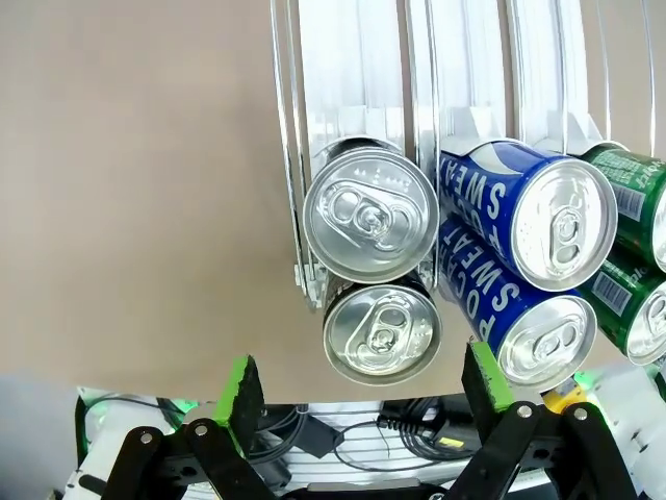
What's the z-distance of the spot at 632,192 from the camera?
13.6cm
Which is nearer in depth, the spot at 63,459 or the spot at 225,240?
the spot at 225,240
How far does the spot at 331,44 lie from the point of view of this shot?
22.1cm
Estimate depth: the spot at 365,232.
14.2cm
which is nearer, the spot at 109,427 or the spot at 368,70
the spot at 368,70
